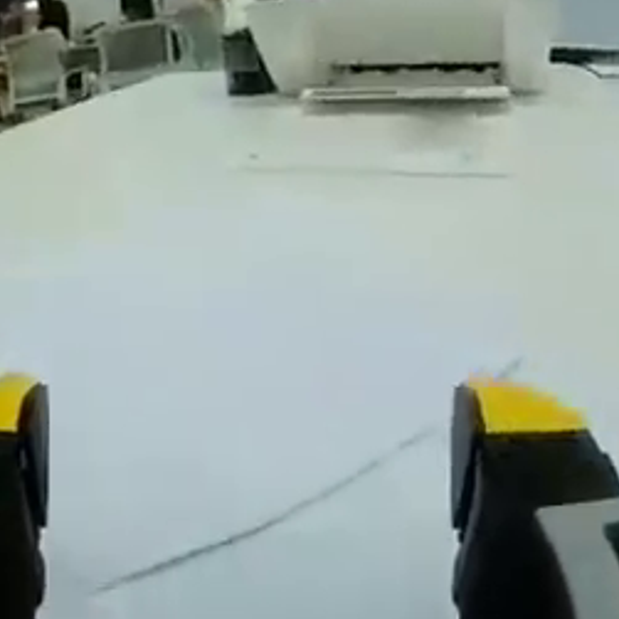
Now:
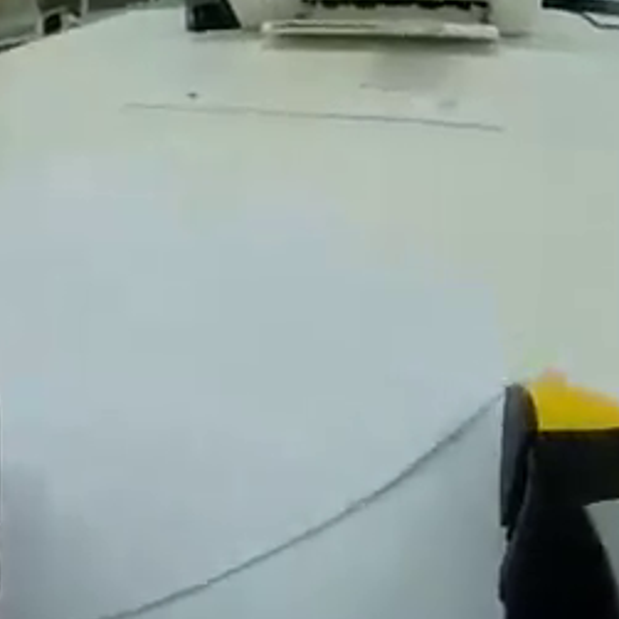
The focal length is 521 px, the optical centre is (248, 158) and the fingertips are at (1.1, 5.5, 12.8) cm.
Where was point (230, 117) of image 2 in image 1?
[269, 176]
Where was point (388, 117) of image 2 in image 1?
[413, 172]
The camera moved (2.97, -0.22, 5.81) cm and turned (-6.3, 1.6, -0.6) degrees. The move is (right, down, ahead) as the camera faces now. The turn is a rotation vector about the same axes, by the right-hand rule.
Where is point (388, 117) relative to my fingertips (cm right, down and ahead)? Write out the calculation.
Match in image 1: (413, 172)
Lens distortion: too large to triangulate
Depth by eye ≈ 32.9 cm
Right of the camera ≈ 9.1 cm
Down from the camera ≈ -2.7 cm
Offset = (right, down, depth) - fingertips = (9.1, -2.7, 32.9) - (1.1, 5.5, 12.8) = (8.0, -8.2, 20.1) cm
Between the fingers? no
